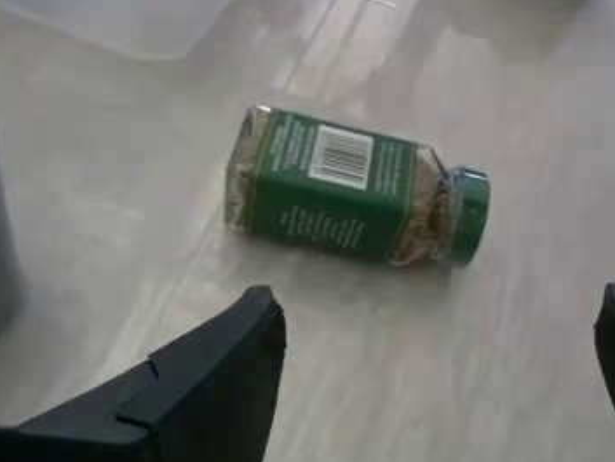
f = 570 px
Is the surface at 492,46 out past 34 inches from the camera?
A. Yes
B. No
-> B
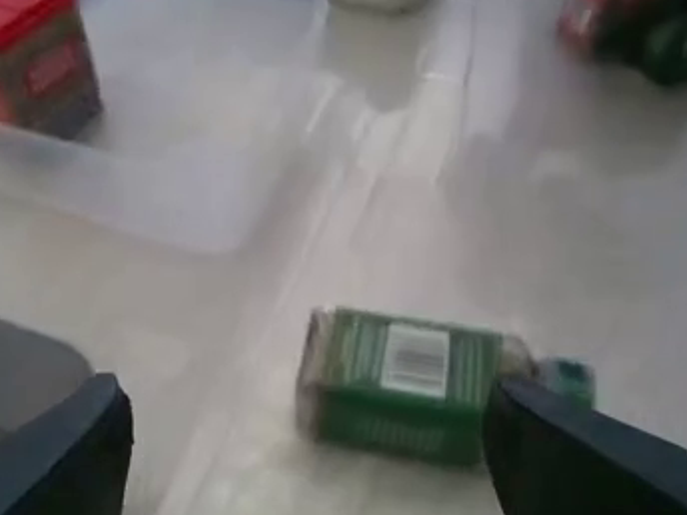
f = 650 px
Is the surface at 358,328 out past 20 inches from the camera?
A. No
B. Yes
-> A
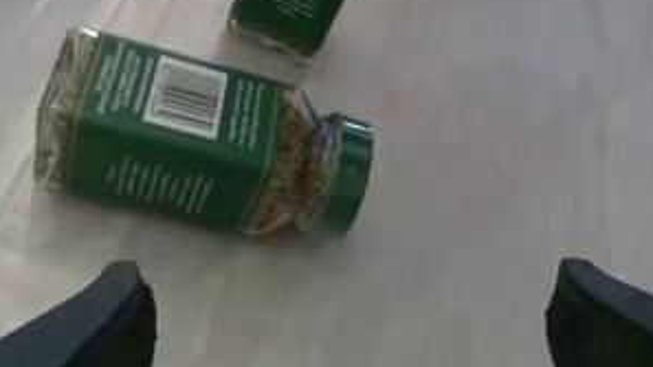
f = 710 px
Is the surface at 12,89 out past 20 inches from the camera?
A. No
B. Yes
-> A
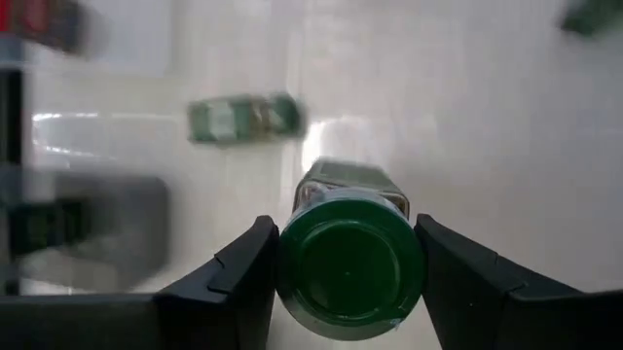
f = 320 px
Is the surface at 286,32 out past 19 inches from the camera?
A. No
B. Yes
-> A
